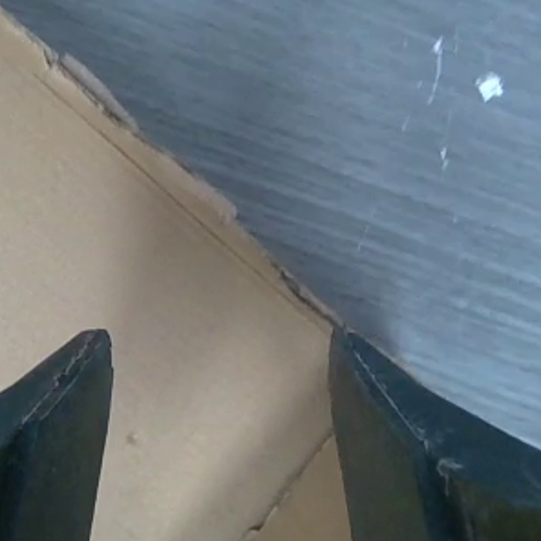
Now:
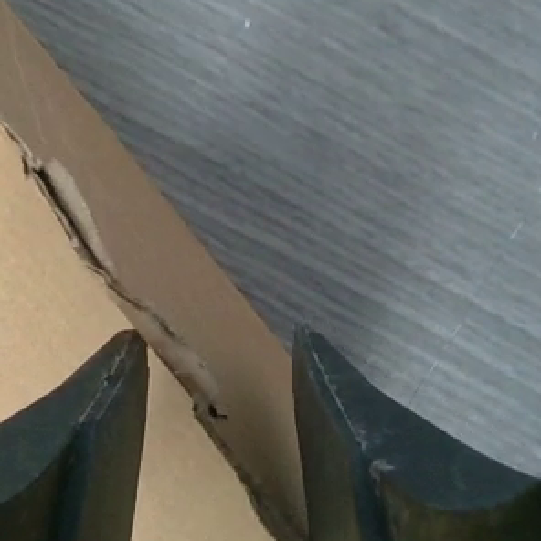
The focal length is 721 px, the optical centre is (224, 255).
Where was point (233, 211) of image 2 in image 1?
[174, 146]
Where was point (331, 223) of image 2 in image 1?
[256, 142]
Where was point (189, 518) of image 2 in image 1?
[182, 410]
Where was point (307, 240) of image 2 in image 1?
[239, 159]
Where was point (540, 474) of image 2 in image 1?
[459, 318]
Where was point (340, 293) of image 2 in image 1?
[273, 198]
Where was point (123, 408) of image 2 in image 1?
on the gripper
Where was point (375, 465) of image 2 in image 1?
on the gripper
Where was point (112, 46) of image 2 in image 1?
[51, 26]
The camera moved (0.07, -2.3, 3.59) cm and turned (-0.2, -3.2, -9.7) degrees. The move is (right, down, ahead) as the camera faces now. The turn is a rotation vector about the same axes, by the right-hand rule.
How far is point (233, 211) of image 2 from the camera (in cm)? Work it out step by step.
Same point in image 1: (174, 146)
Lens distortion: small
Corrected for the turn = (174, 146) rotated by (0.2, 3.2, 9.7) degrees = (233, 140)
Disparity in y = 140 - 211 = -71 px
Pixels from centre = 140 - 255 = -115 px
Depth = (focal length × move down - pixels from centre × move ahead) / disparity = (721 × (-2.3) - (-115) × 3.59) / (-71) = (-1658.3 - (-412.85)) / (-71) = -1245.45 / (-71) = 17.5 cm
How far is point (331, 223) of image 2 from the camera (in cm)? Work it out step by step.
Same point in image 1: (256, 142)
Lens distortion: small
Corrected for the turn = (256, 142) rotated by (0.2, 3.2, 9.7) degrees = (315, 149)
Disparity in y = 149 - 223 = -74 px
Pixels from centre = 149 - 255 = -106 px
Depth = (focal length × move down - pixels from centre × move ahead) / disparity = (721 × (-2.3) - (-106) × 3.59) / (-74) = (-1658.3 - (-380.54)) / (-74) = -1277.76 / (-74) = 17.3 cm
